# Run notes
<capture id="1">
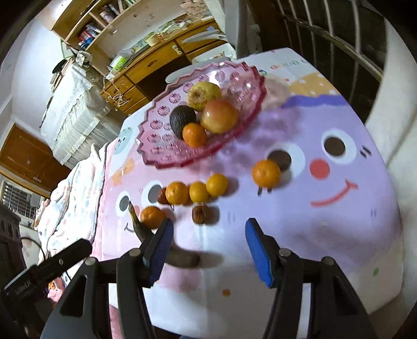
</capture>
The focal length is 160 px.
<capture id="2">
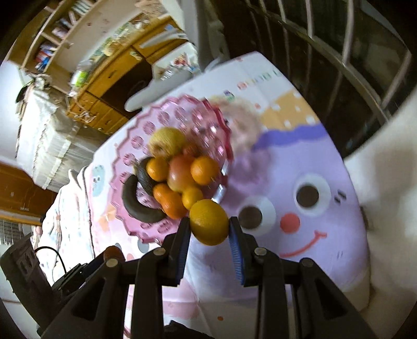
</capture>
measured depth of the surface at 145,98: 16 inches
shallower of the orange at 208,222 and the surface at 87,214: the orange at 208,222
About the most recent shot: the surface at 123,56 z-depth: 27 inches
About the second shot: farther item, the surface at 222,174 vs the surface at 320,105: the surface at 320,105
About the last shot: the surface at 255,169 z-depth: 10 inches
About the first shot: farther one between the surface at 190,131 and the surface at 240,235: the surface at 190,131
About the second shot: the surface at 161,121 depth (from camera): 13 inches
